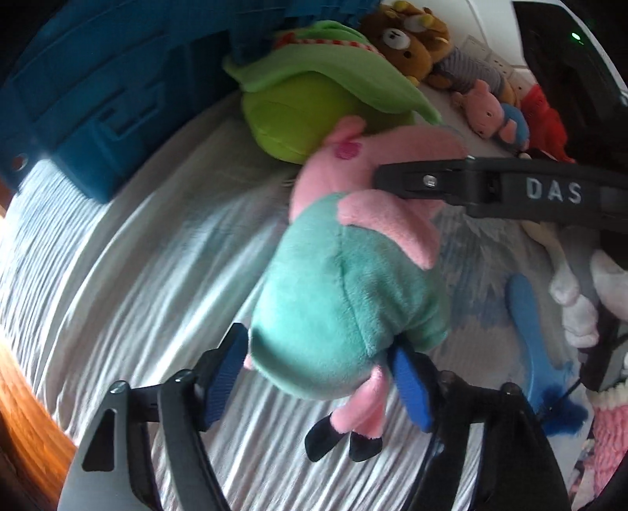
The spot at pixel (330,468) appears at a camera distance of 0.124 m.
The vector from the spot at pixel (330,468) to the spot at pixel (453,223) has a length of 0.251 m.
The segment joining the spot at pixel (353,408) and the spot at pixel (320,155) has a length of 0.140 m.
